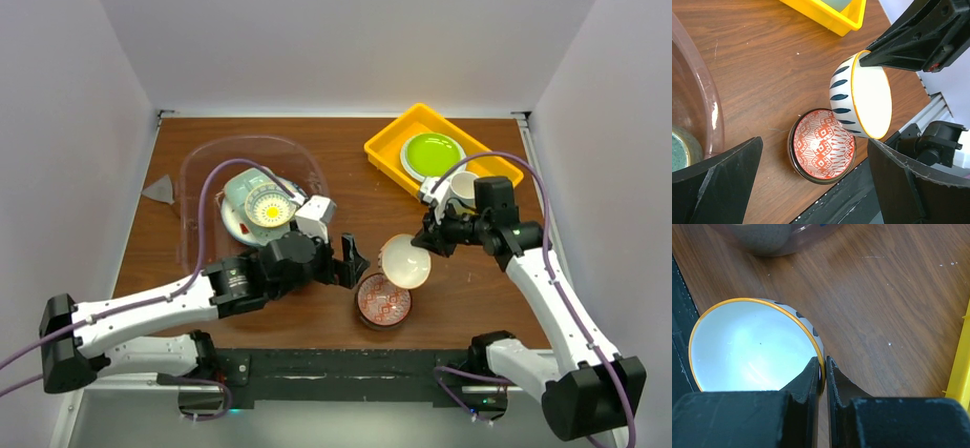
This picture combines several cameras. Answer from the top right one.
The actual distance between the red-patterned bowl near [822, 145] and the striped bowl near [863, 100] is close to fifteen centimetres.
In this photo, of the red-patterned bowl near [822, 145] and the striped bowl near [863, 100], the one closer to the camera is the striped bowl.
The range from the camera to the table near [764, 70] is thirty-six centimetres.
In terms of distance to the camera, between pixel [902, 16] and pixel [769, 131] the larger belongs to pixel [769, 131].
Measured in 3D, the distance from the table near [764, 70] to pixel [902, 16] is twenty-six centimetres.
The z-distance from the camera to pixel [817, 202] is thirty-five centimetres.
